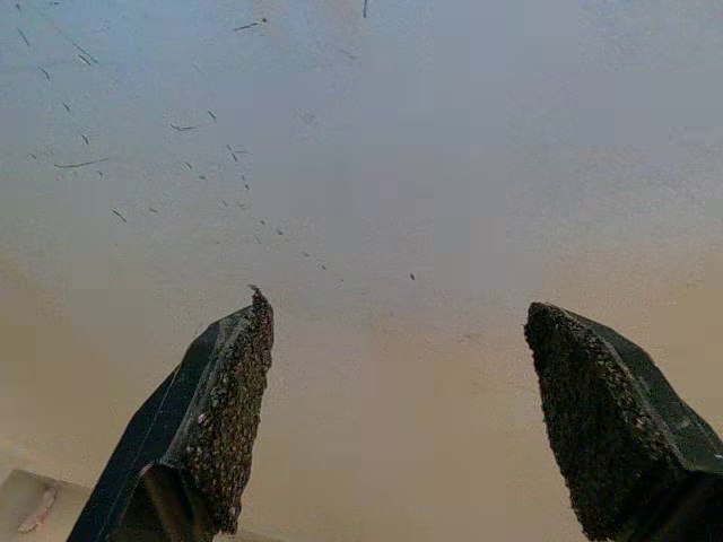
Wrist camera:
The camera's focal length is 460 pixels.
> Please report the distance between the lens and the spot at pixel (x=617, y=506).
7 centimetres
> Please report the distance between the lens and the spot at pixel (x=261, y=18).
15 centimetres
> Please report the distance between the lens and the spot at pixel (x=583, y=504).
9 centimetres
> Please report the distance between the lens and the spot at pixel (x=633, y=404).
7 centimetres
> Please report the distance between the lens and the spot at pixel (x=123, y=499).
6 centimetres
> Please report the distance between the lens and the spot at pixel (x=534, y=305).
11 centimetres
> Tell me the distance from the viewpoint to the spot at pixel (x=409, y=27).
14 centimetres
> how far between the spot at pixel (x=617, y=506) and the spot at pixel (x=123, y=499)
8 centimetres
